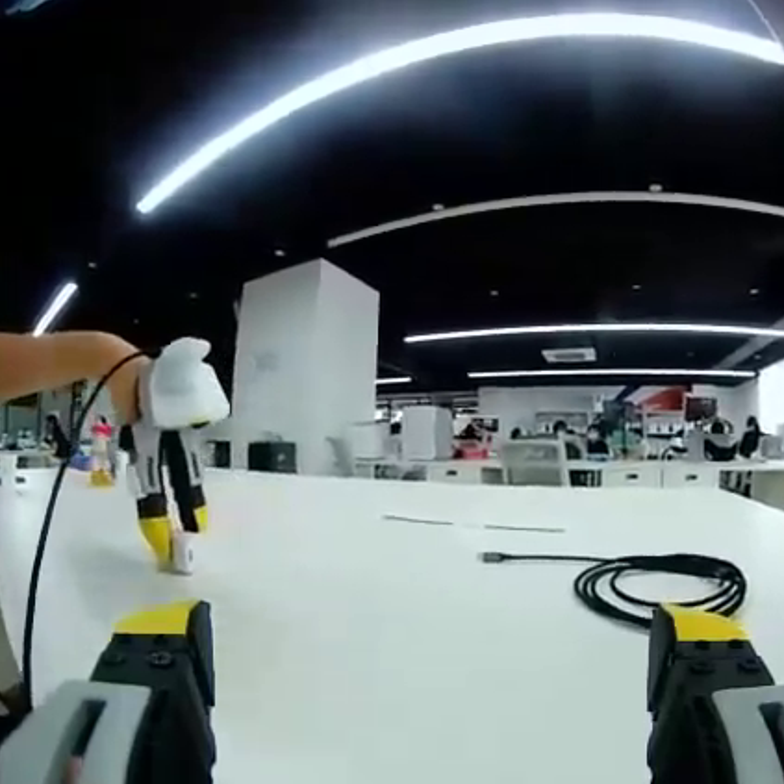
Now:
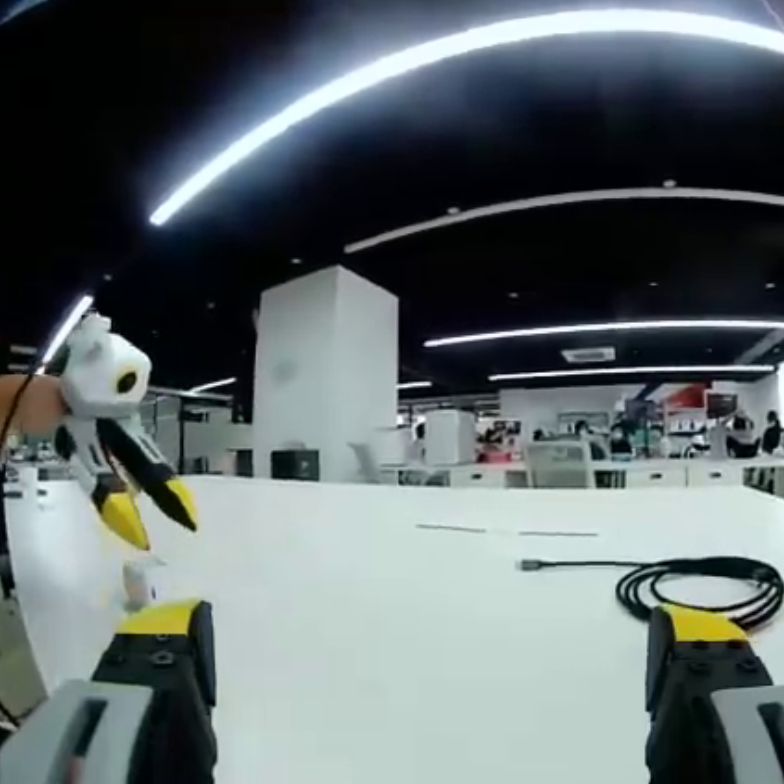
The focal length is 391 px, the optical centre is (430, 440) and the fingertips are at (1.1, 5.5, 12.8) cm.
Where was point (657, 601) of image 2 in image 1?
[616, 596]
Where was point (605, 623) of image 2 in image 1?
[572, 617]
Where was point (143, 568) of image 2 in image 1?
[126, 559]
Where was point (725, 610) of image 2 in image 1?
[688, 606]
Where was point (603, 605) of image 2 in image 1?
[561, 597]
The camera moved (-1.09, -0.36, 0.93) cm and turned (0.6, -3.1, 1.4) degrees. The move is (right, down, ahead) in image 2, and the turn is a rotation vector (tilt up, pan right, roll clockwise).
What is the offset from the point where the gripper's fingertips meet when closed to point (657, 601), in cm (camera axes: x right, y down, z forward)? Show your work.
Match in image 1: (616, 596)
Lens distortion: too large to triangulate
Estimated depth: about 26.4 cm
Right of the camera: about 18.8 cm
Down from the camera: about 13.3 cm
Offset = (right, down, depth) - fingertips = (18.8, 13.3, 26.4) - (1.1, 5.5, 12.8) = (17.7, 7.8, 13.6) cm
Between the fingers? no
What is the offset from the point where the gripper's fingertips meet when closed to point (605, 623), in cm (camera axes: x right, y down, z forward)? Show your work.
Match in image 1: (572, 617)
Lens distortion: too large to triangulate
Estimated depth: about 24.5 cm
Right of the camera: about 12.9 cm
Down from the camera: about 13.5 cm
Offset = (right, down, depth) - fingertips = (12.9, 13.5, 24.5) - (1.1, 5.5, 12.8) = (11.8, 8.0, 11.7) cm
Between the fingers? no
